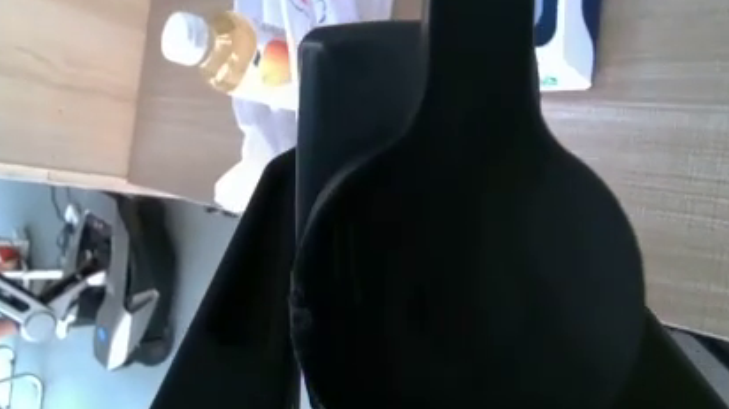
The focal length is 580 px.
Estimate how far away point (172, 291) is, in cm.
200.1
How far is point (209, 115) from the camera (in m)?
0.712
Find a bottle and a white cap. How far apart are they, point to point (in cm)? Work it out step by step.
Bottle: pixel (229, 46), depth: about 47.0 cm
White cap: pixel (186, 38), depth: about 45.3 cm
Offset across the image: about 3.0 cm
Depth offset = 47.0 - 45.3 = 1.7 cm
Straight-line distance = sqrt(offset across the image^2 + depth offset^2) = sqrt(3.0^2 + 1.7^2) = 3.4 cm
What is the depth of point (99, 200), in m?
2.062
